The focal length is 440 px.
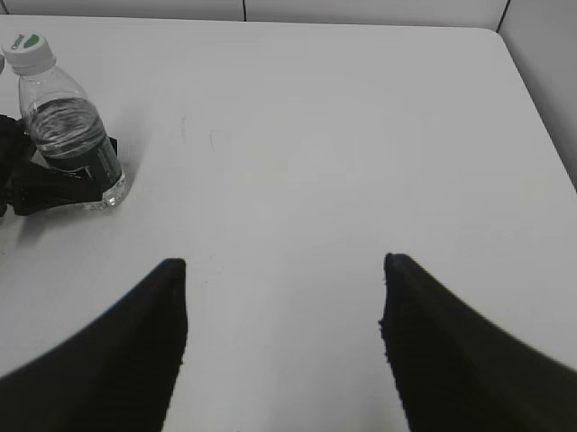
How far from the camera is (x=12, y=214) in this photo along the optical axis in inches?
17.30

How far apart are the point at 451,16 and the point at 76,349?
2.488ft

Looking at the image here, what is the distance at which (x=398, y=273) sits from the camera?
104mm

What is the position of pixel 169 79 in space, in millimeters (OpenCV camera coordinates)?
(-162, -160, 591)

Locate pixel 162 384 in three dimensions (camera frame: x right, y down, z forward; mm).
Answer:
(-29, 41, 100)

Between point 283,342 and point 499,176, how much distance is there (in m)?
0.30

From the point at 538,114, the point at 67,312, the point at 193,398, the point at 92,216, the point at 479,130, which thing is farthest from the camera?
the point at 538,114

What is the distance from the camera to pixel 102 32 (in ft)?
2.19

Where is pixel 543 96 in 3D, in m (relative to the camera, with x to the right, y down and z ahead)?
(0.335, -0.137, 0.593)

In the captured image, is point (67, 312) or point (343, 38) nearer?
point (67, 312)

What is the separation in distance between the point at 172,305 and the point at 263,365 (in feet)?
0.86

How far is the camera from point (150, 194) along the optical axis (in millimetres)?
459

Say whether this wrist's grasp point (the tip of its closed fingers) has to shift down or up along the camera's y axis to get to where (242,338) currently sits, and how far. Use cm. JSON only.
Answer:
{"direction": "down", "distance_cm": 8.7}

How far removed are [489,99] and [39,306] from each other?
21.65 inches

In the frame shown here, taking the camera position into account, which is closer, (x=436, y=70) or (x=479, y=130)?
(x=479, y=130)

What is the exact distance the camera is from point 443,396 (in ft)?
0.27

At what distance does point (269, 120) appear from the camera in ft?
1.77

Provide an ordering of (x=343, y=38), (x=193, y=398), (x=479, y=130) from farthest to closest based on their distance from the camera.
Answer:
(x=343, y=38) > (x=479, y=130) > (x=193, y=398)

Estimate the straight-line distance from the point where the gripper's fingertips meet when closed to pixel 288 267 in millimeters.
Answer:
284

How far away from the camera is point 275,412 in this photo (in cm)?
32.3

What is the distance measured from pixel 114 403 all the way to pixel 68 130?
35.1 centimetres

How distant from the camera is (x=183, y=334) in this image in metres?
0.12

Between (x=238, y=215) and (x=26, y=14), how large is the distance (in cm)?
59.1

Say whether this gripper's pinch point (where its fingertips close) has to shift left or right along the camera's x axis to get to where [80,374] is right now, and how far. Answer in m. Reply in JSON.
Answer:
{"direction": "left", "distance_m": 0.032}

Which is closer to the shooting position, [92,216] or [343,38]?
[92,216]

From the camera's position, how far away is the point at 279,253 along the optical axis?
41.2 centimetres

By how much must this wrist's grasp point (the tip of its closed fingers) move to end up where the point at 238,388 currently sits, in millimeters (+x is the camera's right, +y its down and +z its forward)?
(-38, 116, 212)
